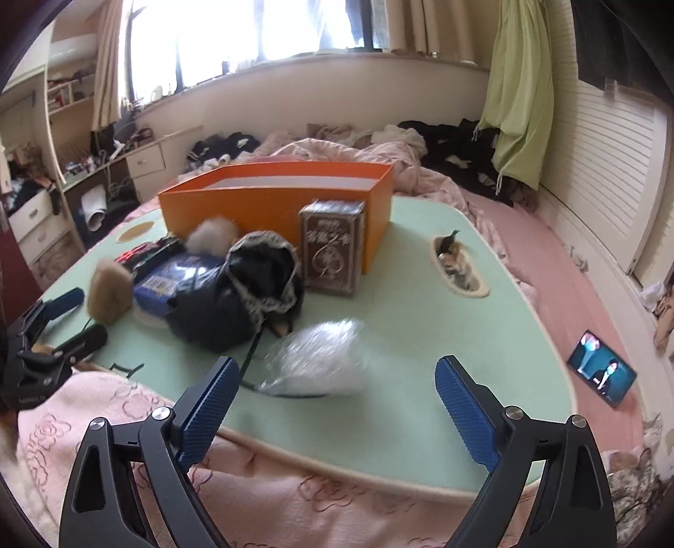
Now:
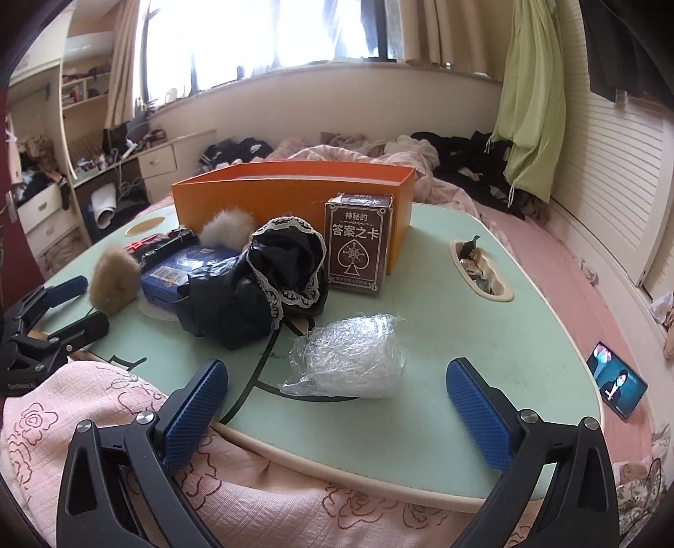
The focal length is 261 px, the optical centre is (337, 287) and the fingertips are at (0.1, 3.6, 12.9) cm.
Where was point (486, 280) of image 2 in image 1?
[463, 276]
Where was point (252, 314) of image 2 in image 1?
[234, 321]
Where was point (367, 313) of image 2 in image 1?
[335, 319]
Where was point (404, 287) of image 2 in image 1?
[379, 287]
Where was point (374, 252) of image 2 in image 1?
[346, 257]
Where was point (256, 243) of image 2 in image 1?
[233, 258]
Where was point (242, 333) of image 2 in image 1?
[226, 338]
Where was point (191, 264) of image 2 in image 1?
[179, 273]
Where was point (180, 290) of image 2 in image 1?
[169, 302]
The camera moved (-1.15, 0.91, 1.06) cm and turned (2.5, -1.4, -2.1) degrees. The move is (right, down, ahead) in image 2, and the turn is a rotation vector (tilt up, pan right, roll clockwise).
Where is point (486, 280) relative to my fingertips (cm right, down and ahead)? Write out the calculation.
Same point in image 1: (463, 276)
Lens distortion: too large to triangulate
Depth by eye: about 19.7 cm
Right of the camera: about 12.8 cm
Down from the camera: about -0.5 cm
From the fingertips = (right, down, depth) - fingertips = (12.8, -0.5, 19.7) - (0.1, 3.6, 12.9) = (12.7, -4.1, 6.8) cm
Would the fingertips close on that exact spot? no
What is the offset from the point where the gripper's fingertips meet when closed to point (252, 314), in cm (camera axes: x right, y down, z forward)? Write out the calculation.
Same point in image 1: (234, 321)
Lens distortion: small
Without the rotation = (234, 321) rotated by (-2.5, 1.4, 2.1) degrees = (239, 329)
Disparity in y = 329 - 314 = 15 px
Pixels from centre = 329 - 287 = 42 px
Depth = (focal length * move down - pixels from centre * move ahead) / disparity = (261 * 0.91 - 42 * 1.06) / 15 = (237.51 - 44.52) / 15 = 192.99 / 15 = 12.9 cm
Right of the camera: about -4.4 cm
Down from the camera: about 1.4 cm
From the fingertips = (right, down, depth) - fingertips = (-4.4, 1.4, 12.9) - (0.1, 3.6, 12.9) = (-4.5, -2.2, 0.0) cm
Would the fingertips close on that exact spot? no
